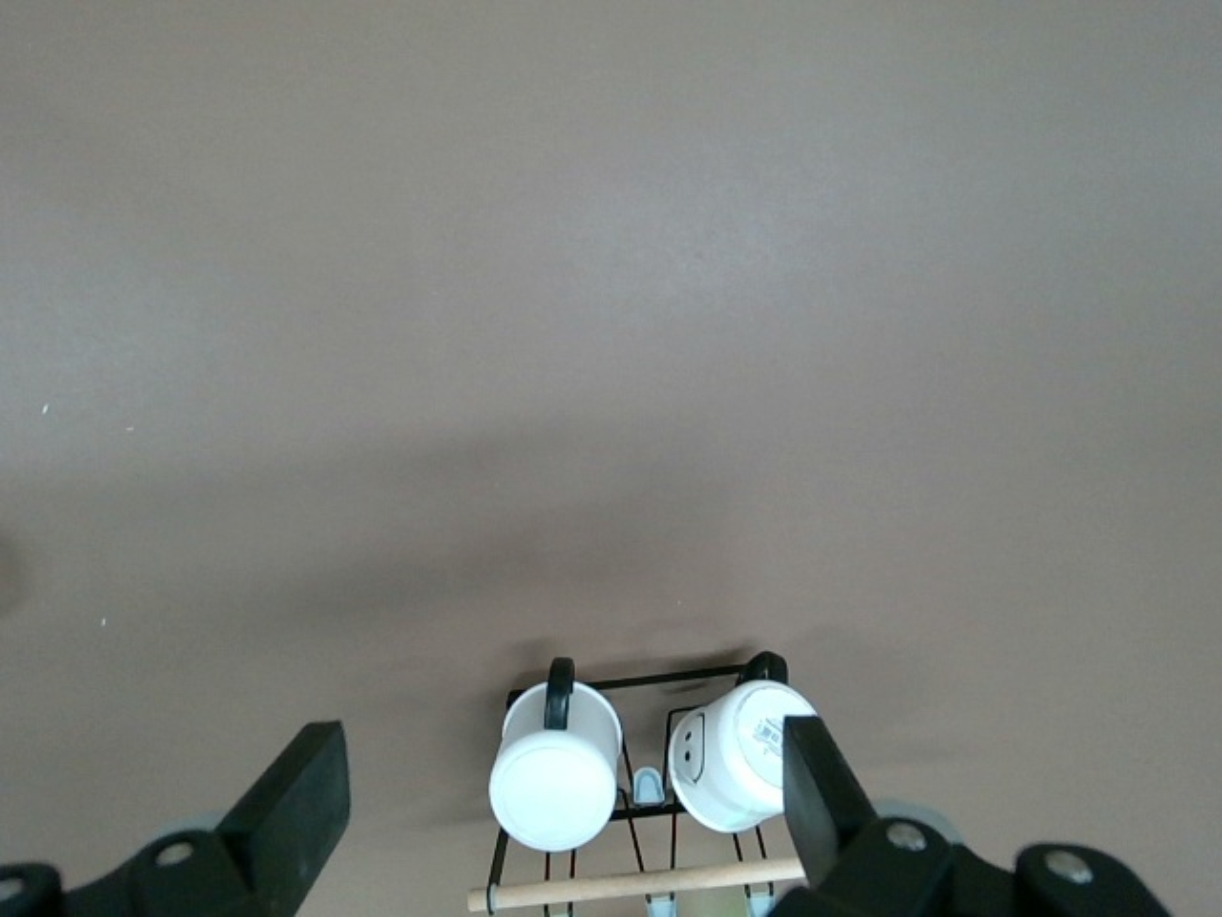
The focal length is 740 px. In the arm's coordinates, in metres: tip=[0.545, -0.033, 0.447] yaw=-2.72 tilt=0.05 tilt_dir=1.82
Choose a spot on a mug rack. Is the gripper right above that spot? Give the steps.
Mug rack: at (760, 874)
Where the gripper would land: (601, 444)
Offset right in the picture ≈ 0.110 m
Offset up in the picture ≈ -0.288 m
Picture right, in the arm's axes = (cos(yaw), sin(yaw)) = (cos(-2.72), sin(-2.72)) = (-0.912, -0.409)
Picture up, in the arm's axes = (-sin(yaw), cos(yaw)) = (0.409, -0.912)
Move = offset right · picture right + offset up · picture up = 0.110 · (-0.912, -0.409) + (-0.288) · (0.409, -0.912) = (-0.218, 0.218) m
Goal = tip + move = (0.545, -0.033) + (-0.218, 0.218) = (0.327, 0.185) m
Length of the move = √((-0.218)² + 0.218²) = 0.308 m
Lined up (within 0.02 m)? 0.308 ≥ 0.02, so no
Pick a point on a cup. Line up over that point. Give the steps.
Cup: at (554, 784)
Where the gripper would land: (601, 444)
Offset right in the picture ≈ -0.034 m
Offset up in the picture ≈ -0.214 m
Picture right, in the arm's axes = (cos(yaw), sin(yaw)) = (cos(-2.72), sin(-2.72)) = (-0.912, -0.409)
Picture up, in the arm's axes = (-sin(yaw), cos(yaw)) = (0.409, -0.912)
Move = offset right · picture right + offset up · picture up = -0.034 · (-0.912, -0.409) + (-0.214) · (0.409, -0.912) = (-0.057, 0.209) m
Goal = tip + move = (0.545, -0.033) + (-0.057, 0.209) = (0.488, 0.176) m
Length of the move = √((-0.057)² + 0.209²) = 0.217 m
Lined up already (within 0.02 m)? 0.217 ≥ 0.02, so no
